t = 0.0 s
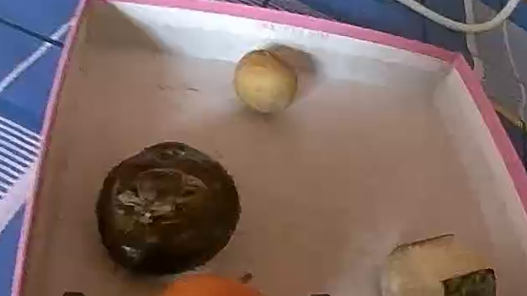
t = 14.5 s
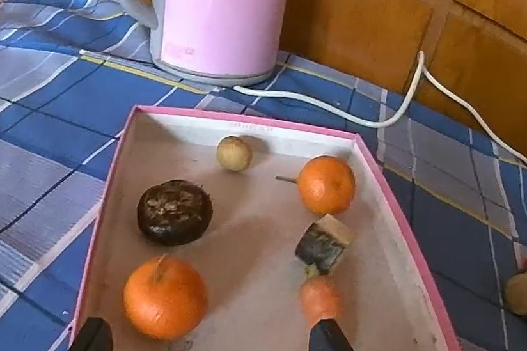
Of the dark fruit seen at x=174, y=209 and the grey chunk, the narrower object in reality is the grey chunk.
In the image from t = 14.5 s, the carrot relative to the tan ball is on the right.
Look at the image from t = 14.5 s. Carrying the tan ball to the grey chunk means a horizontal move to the right in the frame.
